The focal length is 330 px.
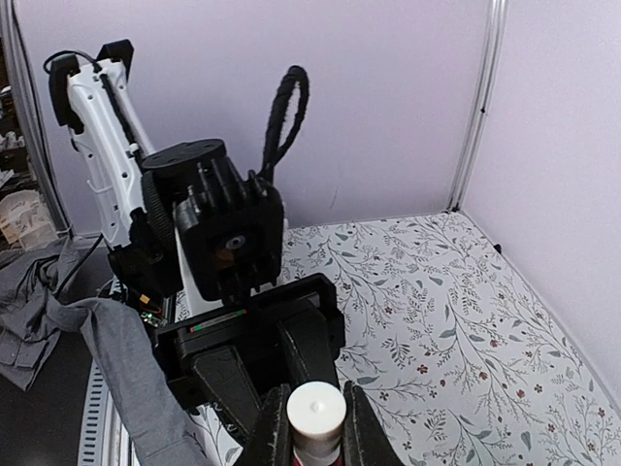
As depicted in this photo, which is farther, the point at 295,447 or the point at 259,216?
the point at 259,216

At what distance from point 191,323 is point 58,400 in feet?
1.464

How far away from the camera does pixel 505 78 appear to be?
2.025ft

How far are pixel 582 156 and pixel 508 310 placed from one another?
0.328m

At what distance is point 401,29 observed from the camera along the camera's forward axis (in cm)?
58.3

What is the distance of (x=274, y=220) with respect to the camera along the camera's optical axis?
0.363 ft

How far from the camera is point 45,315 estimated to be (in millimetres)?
450

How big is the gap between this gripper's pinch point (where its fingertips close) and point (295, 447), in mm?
32

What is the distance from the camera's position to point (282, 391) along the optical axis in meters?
0.085

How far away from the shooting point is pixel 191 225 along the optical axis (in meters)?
0.095

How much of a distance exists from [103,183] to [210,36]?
34.7 centimetres

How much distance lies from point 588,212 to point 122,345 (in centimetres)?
80.7

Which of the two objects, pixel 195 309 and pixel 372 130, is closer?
pixel 195 309

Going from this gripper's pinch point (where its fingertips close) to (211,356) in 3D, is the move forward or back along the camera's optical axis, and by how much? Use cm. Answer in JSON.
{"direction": "forward", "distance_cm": 3.8}

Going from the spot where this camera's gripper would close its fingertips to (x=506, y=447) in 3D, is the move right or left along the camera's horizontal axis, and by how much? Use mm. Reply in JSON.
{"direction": "right", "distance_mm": 275}

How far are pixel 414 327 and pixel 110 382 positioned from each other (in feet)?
1.576

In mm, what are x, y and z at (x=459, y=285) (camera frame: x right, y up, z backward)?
(294, -109, -609)

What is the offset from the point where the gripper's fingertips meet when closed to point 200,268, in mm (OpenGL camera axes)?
(-40, 39, -17)

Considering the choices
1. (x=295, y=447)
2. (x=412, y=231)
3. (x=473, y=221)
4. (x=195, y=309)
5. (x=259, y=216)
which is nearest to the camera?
(x=295, y=447)

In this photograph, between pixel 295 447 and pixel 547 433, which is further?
pixel 547 433

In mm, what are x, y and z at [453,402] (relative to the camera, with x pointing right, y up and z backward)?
(209, -253, -413)

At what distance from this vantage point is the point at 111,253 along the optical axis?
460mm

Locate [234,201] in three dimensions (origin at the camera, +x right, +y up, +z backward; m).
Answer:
(-0.024, 0.009, -0.099)

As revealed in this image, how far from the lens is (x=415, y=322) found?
0.536 m

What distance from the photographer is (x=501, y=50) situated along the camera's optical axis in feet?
1.985

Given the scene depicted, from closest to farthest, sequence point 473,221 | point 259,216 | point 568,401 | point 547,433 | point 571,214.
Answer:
point 259,216, point 547,433, point 568,401, point 571,214, point 473,221

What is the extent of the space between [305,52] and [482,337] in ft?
2.041
